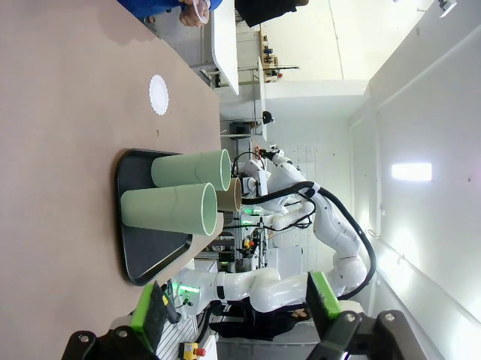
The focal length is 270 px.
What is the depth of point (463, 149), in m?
1.846
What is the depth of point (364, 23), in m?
3.676
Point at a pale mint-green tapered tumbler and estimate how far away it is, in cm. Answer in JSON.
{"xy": [186, 208], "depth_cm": 40.7}
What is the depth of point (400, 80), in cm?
297.8
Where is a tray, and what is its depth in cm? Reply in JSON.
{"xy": [147, 250], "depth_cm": 53.3}
